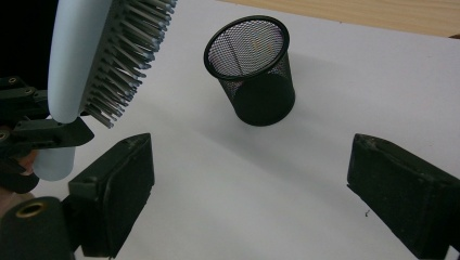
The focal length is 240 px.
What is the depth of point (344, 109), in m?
0.276
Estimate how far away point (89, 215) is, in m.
0.060
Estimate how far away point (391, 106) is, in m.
0.260
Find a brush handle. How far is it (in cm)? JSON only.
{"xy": [81, 13], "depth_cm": 10.7}
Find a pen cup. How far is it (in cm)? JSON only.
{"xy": [246, 60], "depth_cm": 29.0}
